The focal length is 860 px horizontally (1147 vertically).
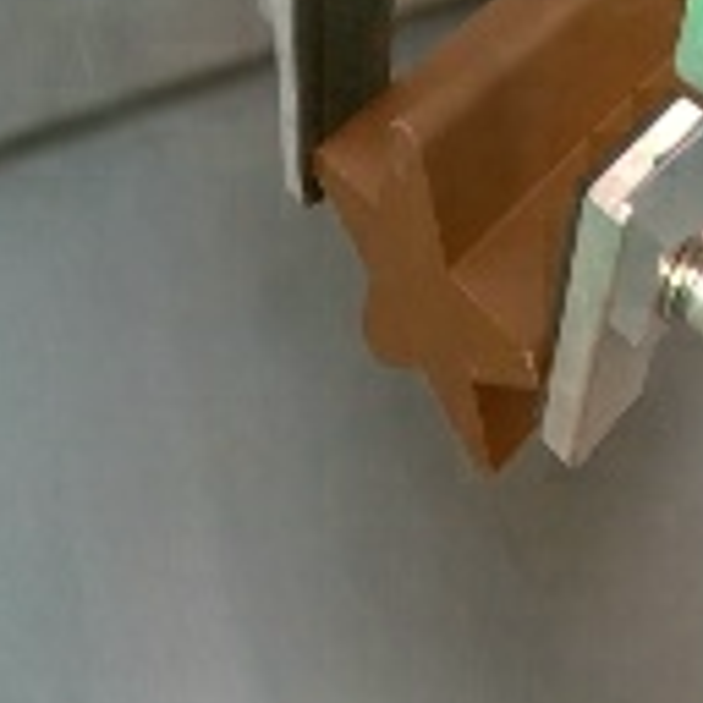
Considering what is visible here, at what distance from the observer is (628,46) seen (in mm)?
153

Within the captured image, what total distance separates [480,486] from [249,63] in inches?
5.34

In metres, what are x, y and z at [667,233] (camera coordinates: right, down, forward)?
(0.038, -0.011, 0.102)

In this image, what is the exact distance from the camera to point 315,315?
23.3 centimetres

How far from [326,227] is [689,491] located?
11.3cm

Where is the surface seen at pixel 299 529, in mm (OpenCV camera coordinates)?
(-12, 32, 202)

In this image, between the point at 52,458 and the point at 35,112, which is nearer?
the point at 52,458

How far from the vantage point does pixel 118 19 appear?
272mm

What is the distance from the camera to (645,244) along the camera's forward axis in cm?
10.3

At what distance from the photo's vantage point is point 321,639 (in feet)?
0.617

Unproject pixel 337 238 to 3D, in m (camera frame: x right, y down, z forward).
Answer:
(-0.003, -0.023, 0.246)

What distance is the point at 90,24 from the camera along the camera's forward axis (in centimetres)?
27.0

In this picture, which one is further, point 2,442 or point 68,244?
point 68,244

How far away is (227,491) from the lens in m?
0.209

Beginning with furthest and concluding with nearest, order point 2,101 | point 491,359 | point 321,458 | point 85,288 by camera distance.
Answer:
1. point 2,101
2. point 85,288
3. point 321,458
4. point 491,359

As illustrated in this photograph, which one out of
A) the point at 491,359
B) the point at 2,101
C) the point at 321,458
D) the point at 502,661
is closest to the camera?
the point at 491,359

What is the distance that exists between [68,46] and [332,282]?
4.02 inches

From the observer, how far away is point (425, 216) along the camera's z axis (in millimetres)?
136

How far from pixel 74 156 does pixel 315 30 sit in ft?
0.488

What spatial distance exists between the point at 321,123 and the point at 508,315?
4.6cm

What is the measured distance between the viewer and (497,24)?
0.145 m

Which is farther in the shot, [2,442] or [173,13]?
[173,13]
